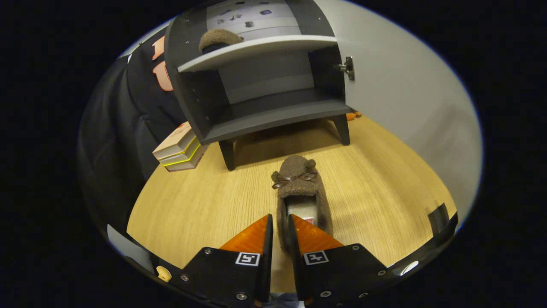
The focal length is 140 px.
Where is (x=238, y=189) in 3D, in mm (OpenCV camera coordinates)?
(-85, 76, 293)

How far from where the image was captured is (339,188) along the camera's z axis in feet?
0.819

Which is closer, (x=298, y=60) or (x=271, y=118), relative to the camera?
(x=271, y=118)

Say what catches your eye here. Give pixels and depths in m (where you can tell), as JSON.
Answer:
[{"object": "shoe cabinet", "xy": [273, 115], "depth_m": 0.289}, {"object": "brown fuzzy shoe", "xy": [301, 188]}, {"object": "metal hinge", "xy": [347, 67], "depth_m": 0.198}]

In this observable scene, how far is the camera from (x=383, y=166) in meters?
0.258

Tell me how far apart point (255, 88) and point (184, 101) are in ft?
1.027

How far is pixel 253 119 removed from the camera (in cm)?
29.5

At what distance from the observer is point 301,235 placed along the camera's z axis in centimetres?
9.4

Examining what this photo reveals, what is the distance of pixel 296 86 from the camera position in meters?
0.457

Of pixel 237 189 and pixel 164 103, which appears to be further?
pixel 164 103

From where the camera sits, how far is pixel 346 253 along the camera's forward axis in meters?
0.058

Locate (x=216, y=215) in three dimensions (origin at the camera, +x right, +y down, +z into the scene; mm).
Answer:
(-124, 131, 246)

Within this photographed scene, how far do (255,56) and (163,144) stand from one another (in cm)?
46.6

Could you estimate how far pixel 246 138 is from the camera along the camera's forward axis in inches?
18.22

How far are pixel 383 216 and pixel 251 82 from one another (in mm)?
580

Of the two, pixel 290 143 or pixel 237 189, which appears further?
pixel 290 143

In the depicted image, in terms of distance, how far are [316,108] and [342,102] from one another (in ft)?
0.255

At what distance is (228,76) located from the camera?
1.304 feet
